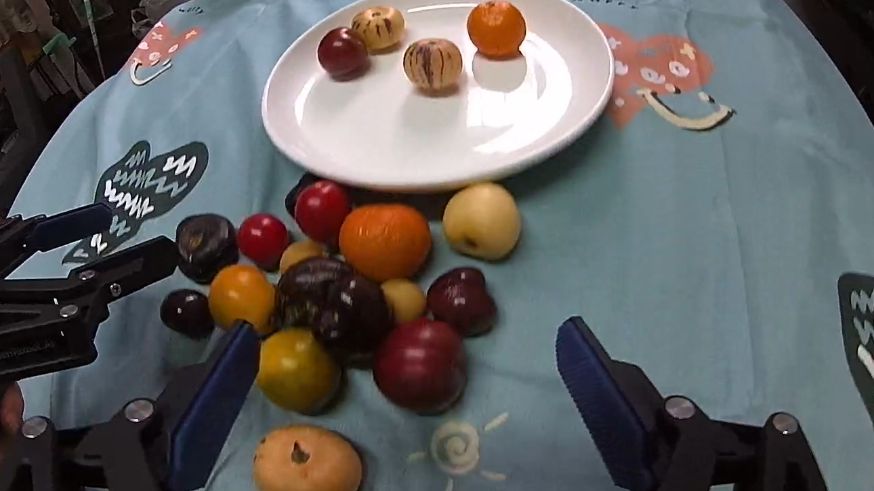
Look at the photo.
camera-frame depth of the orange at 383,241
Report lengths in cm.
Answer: 20
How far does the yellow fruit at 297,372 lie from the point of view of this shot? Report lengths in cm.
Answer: 16
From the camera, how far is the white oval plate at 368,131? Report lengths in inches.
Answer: 11
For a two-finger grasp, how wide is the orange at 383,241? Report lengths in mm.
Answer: 45
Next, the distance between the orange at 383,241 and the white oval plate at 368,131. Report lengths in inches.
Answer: 4
